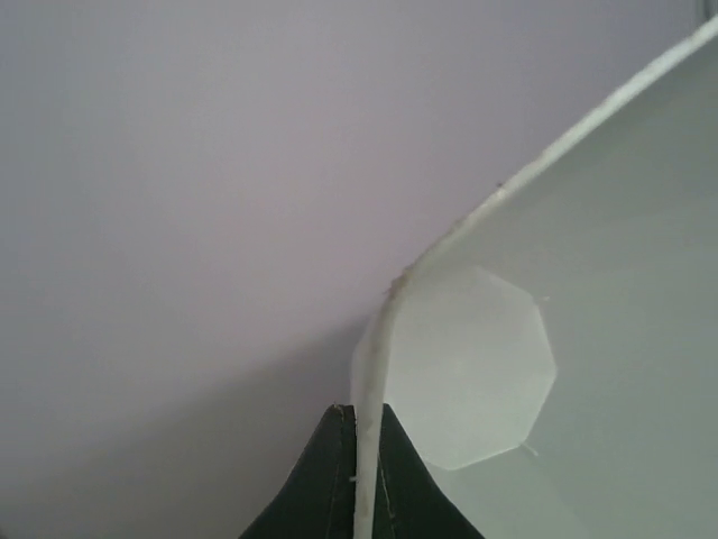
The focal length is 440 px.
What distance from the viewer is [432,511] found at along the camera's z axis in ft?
0.18

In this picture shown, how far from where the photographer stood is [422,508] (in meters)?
0.06

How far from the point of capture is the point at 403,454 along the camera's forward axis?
2.72 inches
